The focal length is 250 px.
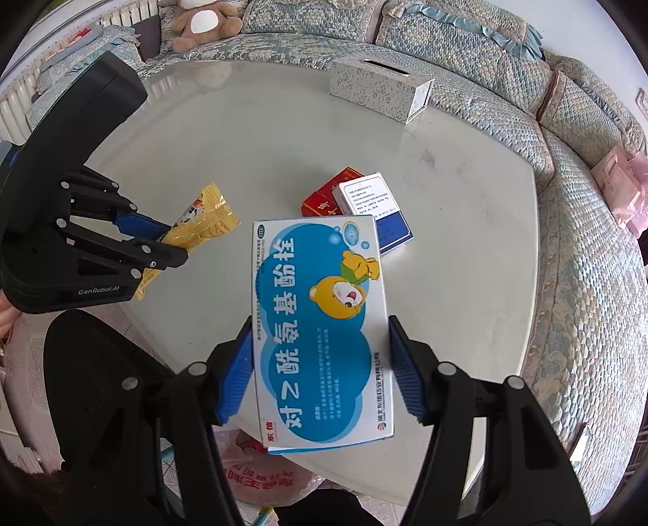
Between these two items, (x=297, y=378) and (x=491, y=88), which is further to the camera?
(x=491, y=88)

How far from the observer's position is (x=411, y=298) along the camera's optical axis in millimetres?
255

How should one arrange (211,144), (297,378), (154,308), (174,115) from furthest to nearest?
(174,115), (211,144), (154,308), (297,378)

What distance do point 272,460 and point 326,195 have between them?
0.614m

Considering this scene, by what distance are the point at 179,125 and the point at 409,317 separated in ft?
1.796

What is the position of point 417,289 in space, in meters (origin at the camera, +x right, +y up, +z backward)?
(0.102, -0.033, -0.259)

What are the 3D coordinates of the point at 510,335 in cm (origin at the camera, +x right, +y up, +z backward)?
(22.9, -9.4, -23.4)

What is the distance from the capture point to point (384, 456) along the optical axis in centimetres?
17.9

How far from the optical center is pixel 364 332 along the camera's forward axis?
4.05 inches

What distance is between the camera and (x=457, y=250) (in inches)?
11.25

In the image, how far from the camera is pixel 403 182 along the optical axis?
0.334 meters

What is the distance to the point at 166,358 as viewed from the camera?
0.212m

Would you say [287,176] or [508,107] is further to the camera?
[508,107]

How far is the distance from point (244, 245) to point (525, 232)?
0.423m

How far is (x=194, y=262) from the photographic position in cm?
26.4

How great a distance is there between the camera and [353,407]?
0.091m

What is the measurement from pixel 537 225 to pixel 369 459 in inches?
17.43
